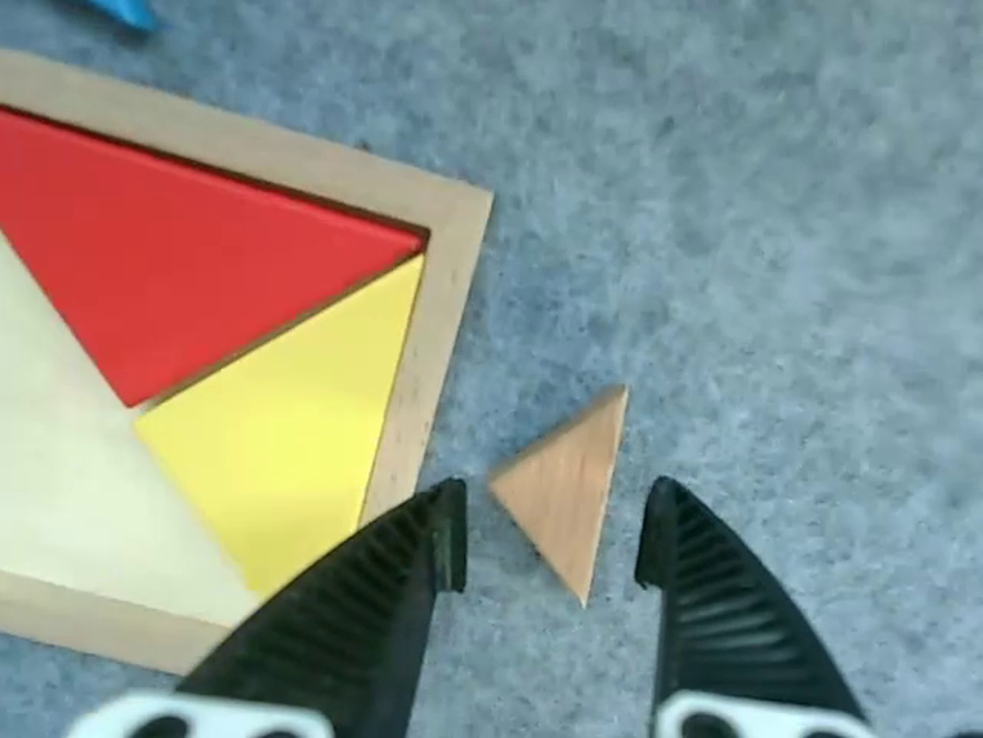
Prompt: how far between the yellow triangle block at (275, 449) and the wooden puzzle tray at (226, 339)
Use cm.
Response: 2.4 centimeters

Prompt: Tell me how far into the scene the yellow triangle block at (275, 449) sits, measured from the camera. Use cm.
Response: 13.9 centimeters

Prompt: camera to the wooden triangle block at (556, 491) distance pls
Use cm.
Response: 14.1 centimeters

